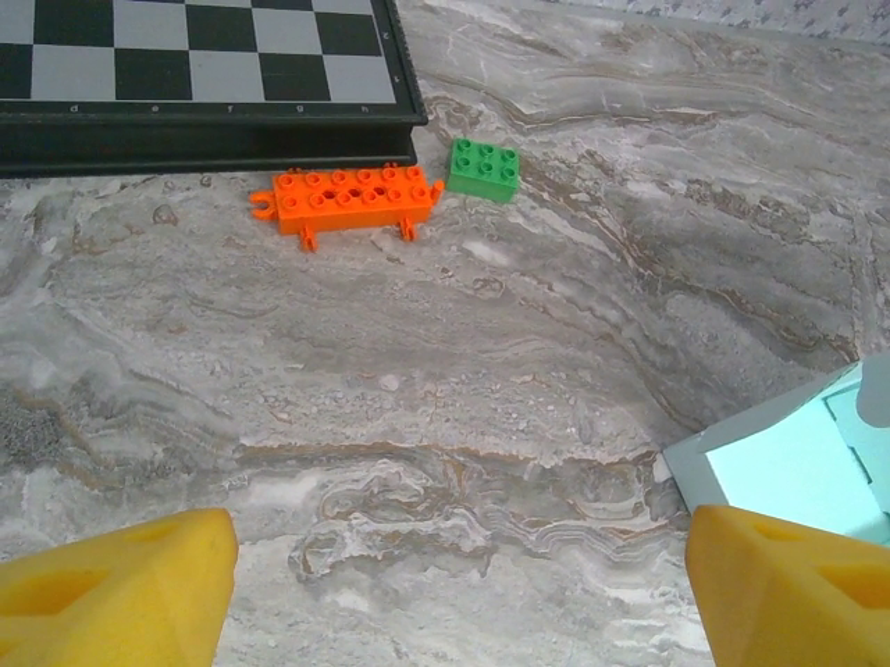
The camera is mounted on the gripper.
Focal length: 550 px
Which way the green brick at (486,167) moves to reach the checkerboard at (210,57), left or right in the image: left.
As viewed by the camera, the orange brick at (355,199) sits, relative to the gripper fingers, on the left.
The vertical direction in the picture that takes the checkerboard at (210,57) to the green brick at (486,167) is down.
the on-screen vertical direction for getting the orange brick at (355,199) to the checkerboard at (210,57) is up
